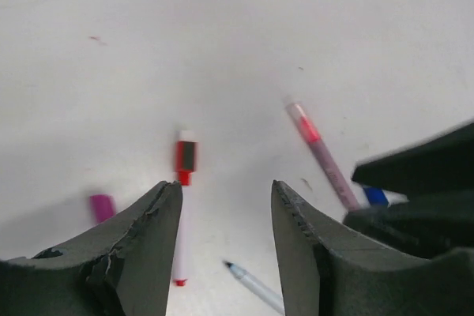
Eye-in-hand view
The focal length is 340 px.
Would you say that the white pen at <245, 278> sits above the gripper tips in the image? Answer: no
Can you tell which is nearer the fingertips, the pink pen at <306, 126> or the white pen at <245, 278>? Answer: the white pen
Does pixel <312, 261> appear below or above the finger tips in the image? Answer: below
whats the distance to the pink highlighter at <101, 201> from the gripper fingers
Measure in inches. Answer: approx. 4.7 inches
